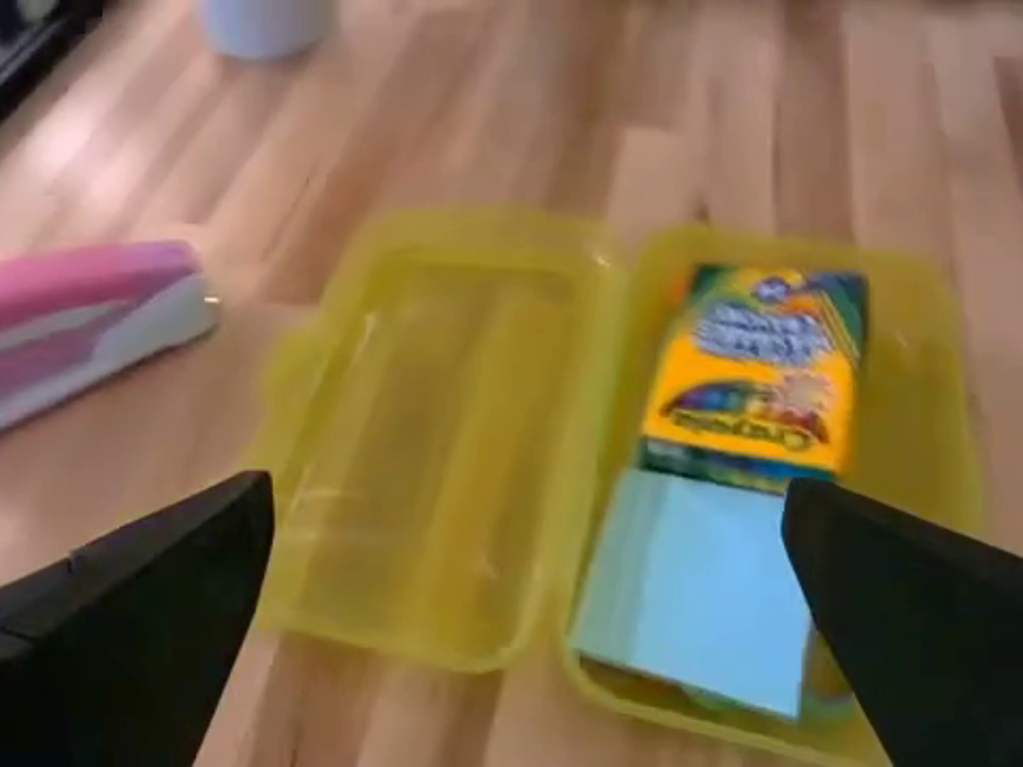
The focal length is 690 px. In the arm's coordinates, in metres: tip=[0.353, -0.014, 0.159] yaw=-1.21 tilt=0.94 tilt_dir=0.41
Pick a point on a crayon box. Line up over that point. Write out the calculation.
Crayon box: at (755, 373)
Where the gripper would land: (543, 704)
Error right in the picture ≈ 0.090 m
Error up in the picture ≈ 0.115 m
Picture right, in the arm's axes = (cos(yaw), sin(yaw)) = (cos(-1.21), sin(-1.21)) = (0.353, -0.936)
Picture up, in the arm's axes = (-sin(yaw), cos(yaw)) = (0.936, 0.353)
Move = error right × picture right + error up × picture up = 0.090 × (0.353, -0.936) + 0.115 × (0.936, 0.353) = (0.139, -0.044) m
Target = tip + move = (0.353, -0.014) + (0.139, -0.044) = (0.492, -0.058) m
Distance to move = √(0.139² + (-0.044)²) = 0.146 m
Lined up already (within 0.02 m)? 0.146 ≥ 0.02, so no
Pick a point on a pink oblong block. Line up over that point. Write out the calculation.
Pink oblong block: at (9, 350)
Where the gripper would land: (543, 704)
Error right in the picture ≈ -0.227 m
Error up in the picture ≈ 0.136 m
Picture right, in the arm's axes = (cos(yaw), sin(yaw)) = (cos(-1.21), sin(-1.21)) = (0.353, -0.936)
Picture up, in the arm's axes = (-sin(yaw), cos(yaw)) = (0.936, 0.353)
Move = error right × picture right + error up × picture up = -0.227 × (0.353, -0.936) + 0.136 × (0.936, 0.353) = (0.047, 0.260) m
Target = tip + move = (0.353, -0.014) + (0.047, 0.260) = (0.400, 0.246) m
Distance to move = √(0.047² + 0.260²) = 0.264 m
Lined up already (within 0.02 m)? 0.264 ≥ 0.02, so no
